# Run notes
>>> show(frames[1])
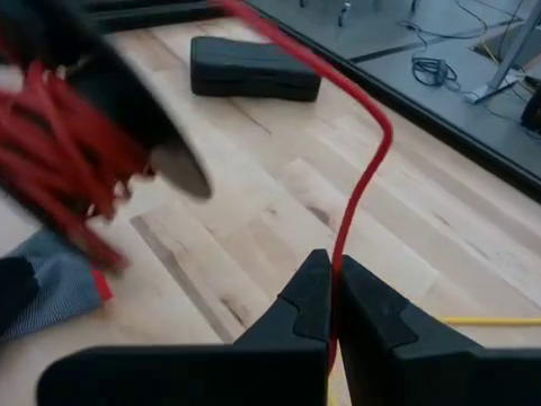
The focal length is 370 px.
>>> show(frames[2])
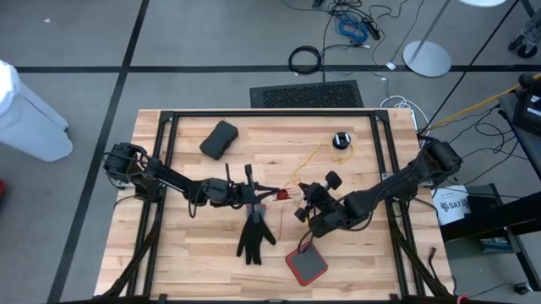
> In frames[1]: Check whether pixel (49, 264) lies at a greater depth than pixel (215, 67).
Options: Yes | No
No
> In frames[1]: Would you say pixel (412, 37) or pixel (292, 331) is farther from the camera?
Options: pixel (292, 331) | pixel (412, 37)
pixel (412, 37)
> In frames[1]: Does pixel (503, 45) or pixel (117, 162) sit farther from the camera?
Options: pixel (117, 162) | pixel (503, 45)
pixel (503, 45)
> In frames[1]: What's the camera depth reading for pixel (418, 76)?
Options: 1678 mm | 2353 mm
2353 mm
